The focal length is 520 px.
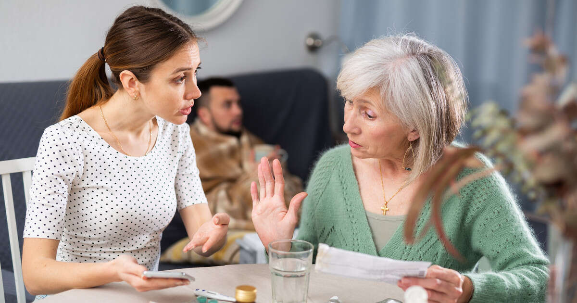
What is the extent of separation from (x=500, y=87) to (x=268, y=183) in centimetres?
215

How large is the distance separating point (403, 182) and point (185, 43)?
0.67 meters

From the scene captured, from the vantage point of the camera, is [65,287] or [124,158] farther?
[124,158]

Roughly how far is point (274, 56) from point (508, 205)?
7.66 ft

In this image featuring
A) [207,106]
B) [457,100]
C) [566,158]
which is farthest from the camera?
[207,106]

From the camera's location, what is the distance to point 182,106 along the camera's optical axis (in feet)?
4.35

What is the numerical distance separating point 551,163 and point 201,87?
7.52 ft

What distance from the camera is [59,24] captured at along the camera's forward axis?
2406 mm

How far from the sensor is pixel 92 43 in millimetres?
2531

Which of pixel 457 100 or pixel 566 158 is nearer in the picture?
pixel 566 158

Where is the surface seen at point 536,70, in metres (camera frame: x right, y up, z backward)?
(1.31, 0.43, -2.74)

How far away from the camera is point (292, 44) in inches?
136

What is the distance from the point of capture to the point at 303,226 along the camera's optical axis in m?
1.41

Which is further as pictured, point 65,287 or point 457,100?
point 457,100

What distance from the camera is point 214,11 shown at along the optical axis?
300 cm

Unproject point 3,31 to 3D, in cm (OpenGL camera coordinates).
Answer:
(-121, 51, -222)

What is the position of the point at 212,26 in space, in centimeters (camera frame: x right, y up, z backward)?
(-44, 72, -300)

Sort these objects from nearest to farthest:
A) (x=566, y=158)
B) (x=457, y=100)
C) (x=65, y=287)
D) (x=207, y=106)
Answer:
(x=566, y=158)
(x=65, y=287)
(x=457, y=100)
(x=207, y=106)

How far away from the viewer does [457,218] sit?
1254mm

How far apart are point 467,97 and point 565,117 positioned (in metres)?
0.81

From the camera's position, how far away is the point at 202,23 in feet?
9.66

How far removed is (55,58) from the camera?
241 centimetres

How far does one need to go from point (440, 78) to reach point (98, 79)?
34.6 inches
